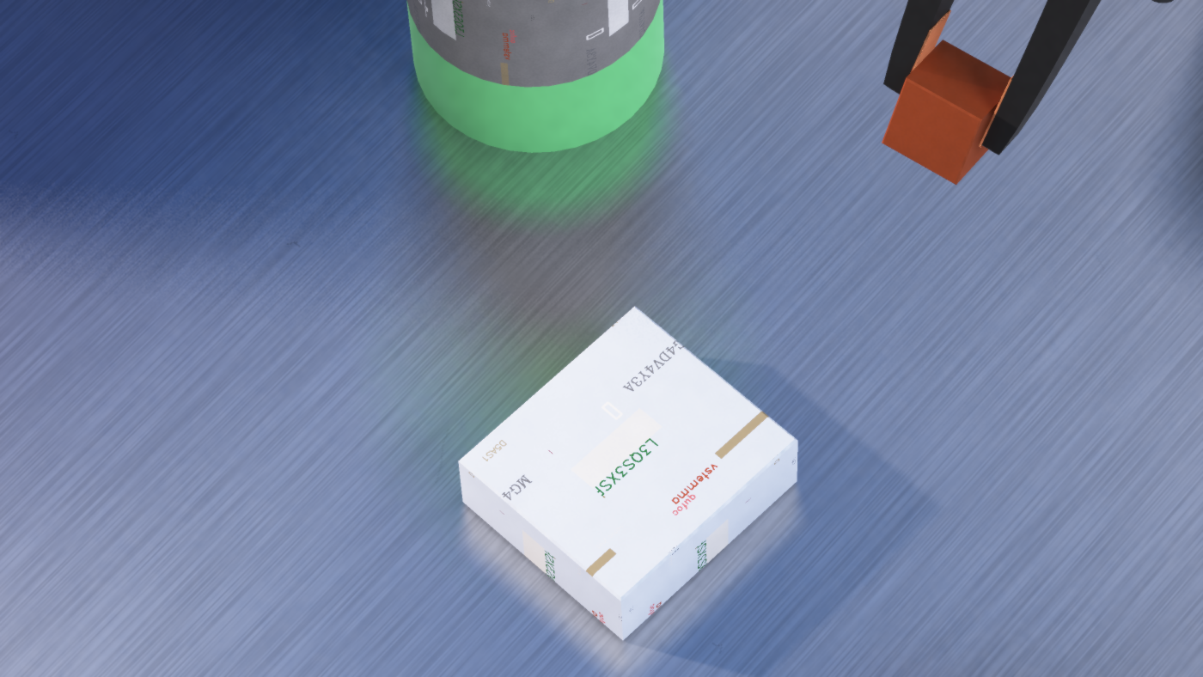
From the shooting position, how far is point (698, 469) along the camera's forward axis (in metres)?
1.405

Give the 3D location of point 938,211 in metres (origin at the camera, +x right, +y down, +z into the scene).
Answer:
(0.115, -0.043, 1.487)

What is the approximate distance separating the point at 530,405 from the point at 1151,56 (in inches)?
10.43

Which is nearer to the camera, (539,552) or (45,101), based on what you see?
(539,552)

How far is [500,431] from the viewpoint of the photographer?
141.4 cm

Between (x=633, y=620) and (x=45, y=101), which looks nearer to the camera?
(x=633, y=620)

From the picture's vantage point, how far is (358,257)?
1484 mm

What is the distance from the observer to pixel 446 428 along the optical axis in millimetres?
1448

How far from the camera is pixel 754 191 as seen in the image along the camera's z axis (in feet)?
4.901

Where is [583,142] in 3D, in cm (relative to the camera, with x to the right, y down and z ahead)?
(-0.6, -6.8, 150.4)

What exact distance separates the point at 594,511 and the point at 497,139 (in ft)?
0.541

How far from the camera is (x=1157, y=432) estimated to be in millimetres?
1440

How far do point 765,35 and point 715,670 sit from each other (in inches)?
9.80

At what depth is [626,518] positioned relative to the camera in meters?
1.396

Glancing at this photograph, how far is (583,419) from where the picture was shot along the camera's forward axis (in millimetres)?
1416
